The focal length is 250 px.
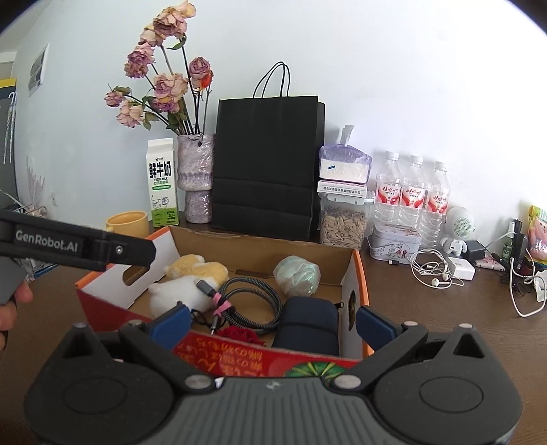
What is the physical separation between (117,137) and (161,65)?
0.355 meters

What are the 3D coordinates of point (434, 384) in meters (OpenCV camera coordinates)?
(0.040, 0.034, 0.047)

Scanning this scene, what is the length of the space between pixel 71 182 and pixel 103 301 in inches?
50.80

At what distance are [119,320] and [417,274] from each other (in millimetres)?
499

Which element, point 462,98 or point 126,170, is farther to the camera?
point 126,170

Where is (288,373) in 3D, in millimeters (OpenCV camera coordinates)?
(13, 106, 195)

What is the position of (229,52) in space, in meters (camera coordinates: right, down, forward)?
(-0.123, -0.550, 0.556)

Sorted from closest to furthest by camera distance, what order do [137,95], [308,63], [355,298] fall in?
[355,298] < [308,63] < [137,95]

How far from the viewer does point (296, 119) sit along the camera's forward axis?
1.586 ft

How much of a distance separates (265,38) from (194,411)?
0.756 m

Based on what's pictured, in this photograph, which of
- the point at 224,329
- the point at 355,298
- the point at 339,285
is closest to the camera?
the point at 224,329

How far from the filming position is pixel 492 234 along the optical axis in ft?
1.623

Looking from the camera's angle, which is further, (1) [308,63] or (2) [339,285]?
(1) [308,63]

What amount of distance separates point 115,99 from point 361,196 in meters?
0.702

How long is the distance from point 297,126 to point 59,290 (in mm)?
566

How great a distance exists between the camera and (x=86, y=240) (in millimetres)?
109

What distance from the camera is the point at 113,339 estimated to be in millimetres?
76

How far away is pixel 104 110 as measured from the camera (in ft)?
2.558

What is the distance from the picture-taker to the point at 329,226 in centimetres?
53.4

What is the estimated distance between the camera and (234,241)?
16.22 inches

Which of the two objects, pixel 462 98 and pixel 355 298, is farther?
pixel 462 98

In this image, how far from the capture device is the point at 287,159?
52.1 cm

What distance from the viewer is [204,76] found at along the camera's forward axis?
40.5cm
